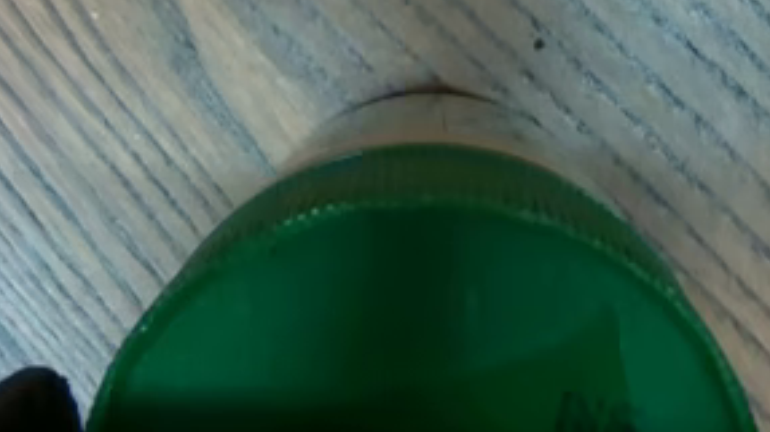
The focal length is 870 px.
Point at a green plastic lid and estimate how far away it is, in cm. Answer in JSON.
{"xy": [422, 398], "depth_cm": 8.0}
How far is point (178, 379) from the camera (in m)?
0.078
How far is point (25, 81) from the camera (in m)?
0.162
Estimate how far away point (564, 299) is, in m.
0.080
